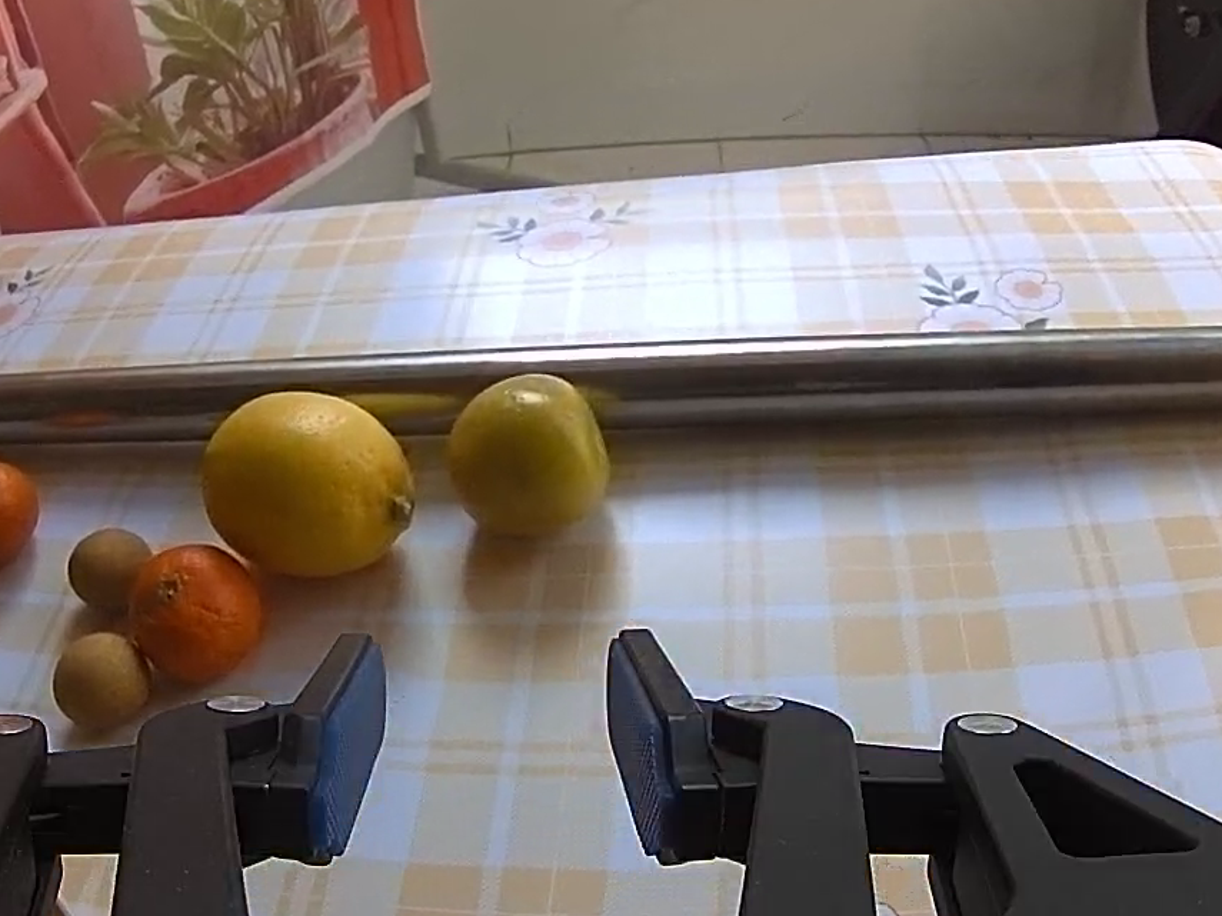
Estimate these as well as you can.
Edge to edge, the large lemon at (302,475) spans six centimetres.
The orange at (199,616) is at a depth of twenty-eight centimetres.
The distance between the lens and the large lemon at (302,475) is twenty-nine centimetres.
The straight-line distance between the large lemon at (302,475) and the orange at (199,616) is five centimetres.
